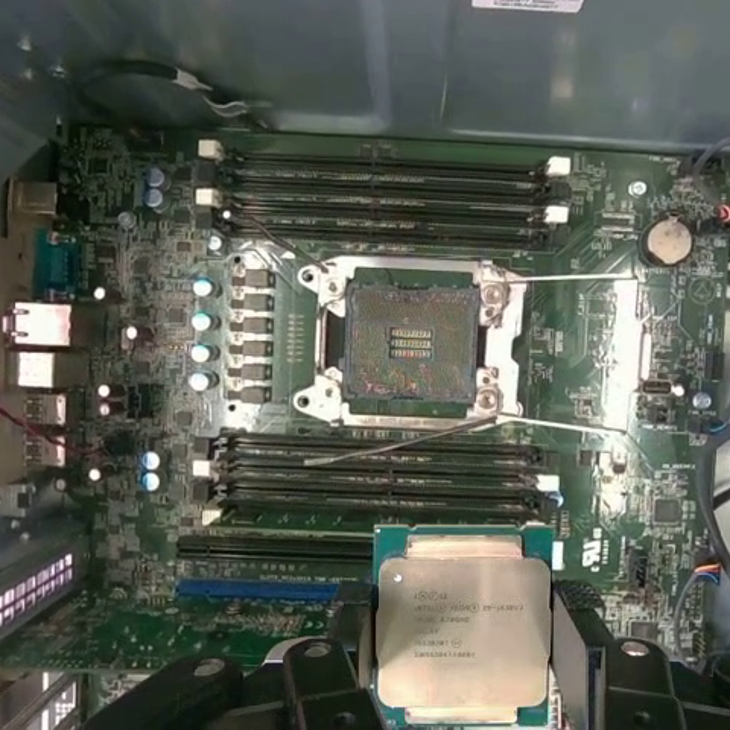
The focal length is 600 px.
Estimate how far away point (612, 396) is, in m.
0.277
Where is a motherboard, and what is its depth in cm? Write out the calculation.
Pixel: (262, 311)
Endpoints: (26, 393), (706, 432)
Size in pixels = sqrt((706 - 26)^2 + (432 - 393)^2) = 681 px
True size: about 29.6 cm
Depth = focal length * true size / size in pixels = 600 * 29.6 / 681 = 26.1 cm
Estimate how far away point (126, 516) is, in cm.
27.4
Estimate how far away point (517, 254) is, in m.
0.274
